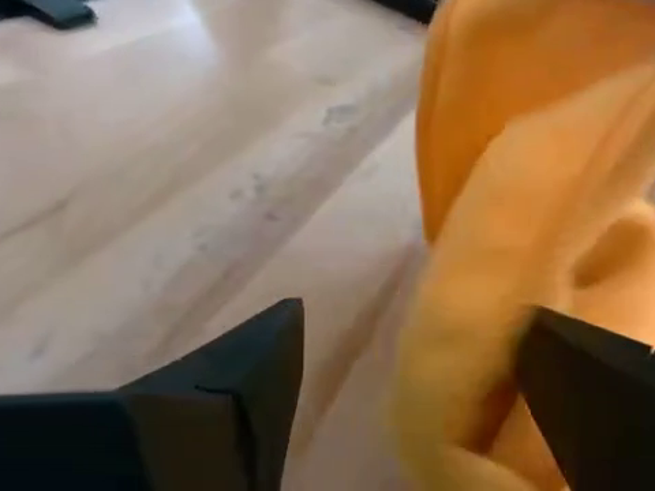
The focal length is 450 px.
The cloth at 467,328 is located 2.0 cm from the end effector's fingertips.
